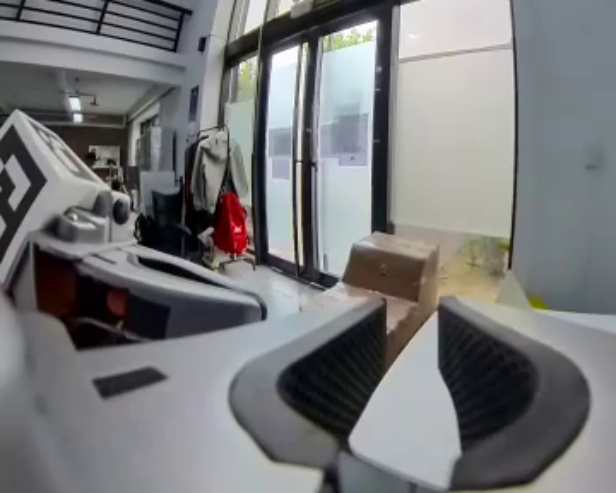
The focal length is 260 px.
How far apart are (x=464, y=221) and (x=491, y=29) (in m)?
1.28

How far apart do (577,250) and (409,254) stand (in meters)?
0.85

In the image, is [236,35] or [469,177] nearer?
[469,177]

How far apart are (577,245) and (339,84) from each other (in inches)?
80.21

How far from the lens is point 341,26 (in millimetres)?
1703

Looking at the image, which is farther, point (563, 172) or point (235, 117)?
point (235, 117)

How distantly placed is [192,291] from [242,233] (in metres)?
2.72

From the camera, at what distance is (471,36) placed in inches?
40.44

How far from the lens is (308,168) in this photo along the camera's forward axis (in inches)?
90.39

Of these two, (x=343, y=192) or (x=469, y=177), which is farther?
(x=343, y=192)

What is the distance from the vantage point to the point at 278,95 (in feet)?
8.09

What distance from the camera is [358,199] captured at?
2.03 m

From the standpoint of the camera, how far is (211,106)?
325.6 centimetres

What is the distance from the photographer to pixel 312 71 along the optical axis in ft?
6.66

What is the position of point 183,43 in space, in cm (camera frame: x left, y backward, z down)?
(229.3, -351.5, -298.5)

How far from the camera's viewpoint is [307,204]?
7.913ft

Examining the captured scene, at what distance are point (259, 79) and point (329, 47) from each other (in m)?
0.98

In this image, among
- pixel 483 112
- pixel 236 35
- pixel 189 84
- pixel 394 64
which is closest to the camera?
pixel 483 112

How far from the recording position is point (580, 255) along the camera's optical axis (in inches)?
30.29

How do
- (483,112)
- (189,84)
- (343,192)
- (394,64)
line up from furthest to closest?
(189,84) > (343,192) > (394,64) > (483,112)

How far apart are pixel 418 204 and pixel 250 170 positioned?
81.05 inches

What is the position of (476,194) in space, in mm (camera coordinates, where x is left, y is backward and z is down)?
(-1007, -1329, -281)

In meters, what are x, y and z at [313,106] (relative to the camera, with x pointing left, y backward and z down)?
(0.011, -2.107, -1.196)
